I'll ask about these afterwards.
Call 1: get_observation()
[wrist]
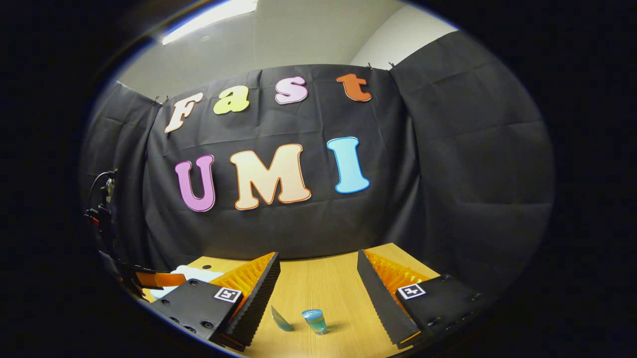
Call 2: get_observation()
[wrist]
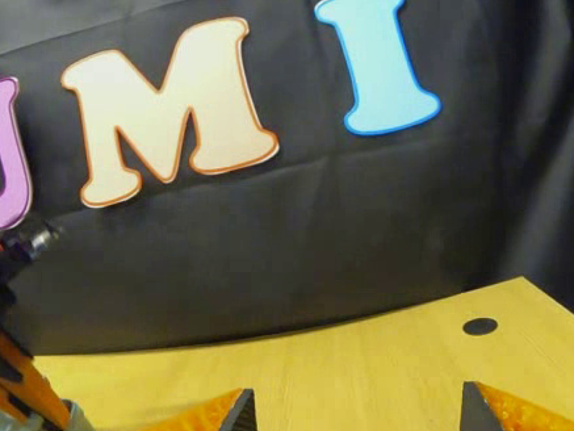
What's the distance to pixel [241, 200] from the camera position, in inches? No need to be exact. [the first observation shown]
28 inches
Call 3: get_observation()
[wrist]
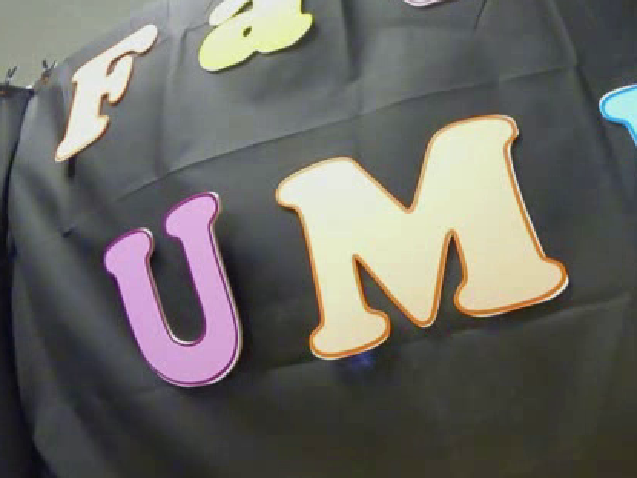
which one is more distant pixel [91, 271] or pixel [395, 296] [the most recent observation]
Pixel [91, 271]
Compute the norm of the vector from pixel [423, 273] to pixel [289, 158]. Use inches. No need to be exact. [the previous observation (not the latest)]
13 inches
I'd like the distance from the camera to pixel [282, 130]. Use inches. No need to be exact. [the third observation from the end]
30 inches
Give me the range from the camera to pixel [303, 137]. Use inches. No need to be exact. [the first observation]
31 inches
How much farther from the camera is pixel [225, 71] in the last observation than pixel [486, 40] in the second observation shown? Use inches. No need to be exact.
9 inches
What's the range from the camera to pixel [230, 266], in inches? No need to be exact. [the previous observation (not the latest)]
29 inches
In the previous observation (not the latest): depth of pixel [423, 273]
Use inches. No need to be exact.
29 inches
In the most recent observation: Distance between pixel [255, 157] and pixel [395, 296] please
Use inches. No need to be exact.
14 inches
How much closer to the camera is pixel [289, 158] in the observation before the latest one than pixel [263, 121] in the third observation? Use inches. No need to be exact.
5 inches
